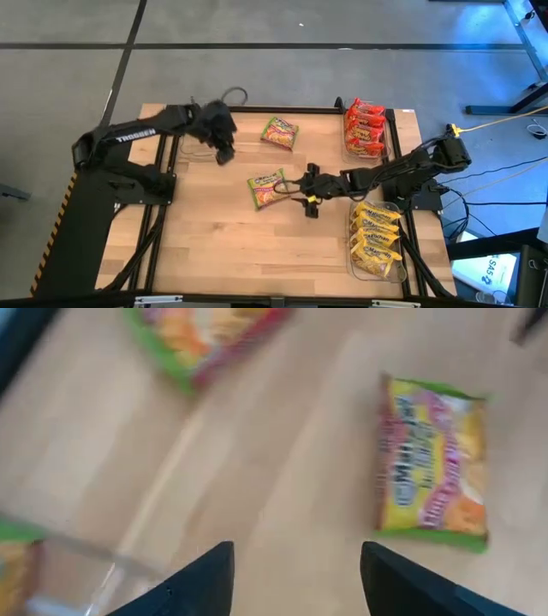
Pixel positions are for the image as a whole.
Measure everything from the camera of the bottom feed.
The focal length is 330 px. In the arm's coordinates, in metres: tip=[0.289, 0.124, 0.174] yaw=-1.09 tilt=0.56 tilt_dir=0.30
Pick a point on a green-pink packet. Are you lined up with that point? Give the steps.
Green-pink packet: pixel (206, 339)
Going straight down, the gripper lands at: (254, 560)
Error right in the image ≈ -0.045 m
Error up in the image ≈ 0.190 m
Image right, in the arm's axes = (cos(yaw), sin(yaw)) = (cos(-1.09), sin(-1.09)) = (0.462, -0.887)
Image up, in the arm's axes = (-sin(yaw), cos(yaw)) = (0.887, 0.462)
Move = error right · image right + error up · image up = -0.045 · (0.462, -0.887) + 0.190 · (0.887, 0.462) = (0.148, 0.128) m
Target = tip + move = (0.289, 0.124) + (0.148, 0.128) = (0.437, 0.252) m
Distance to move = √(0.148² + 0.128²) = 0.196 m
Lined up (within 0.02 m)? 0.196 ≥ 0.02, so no
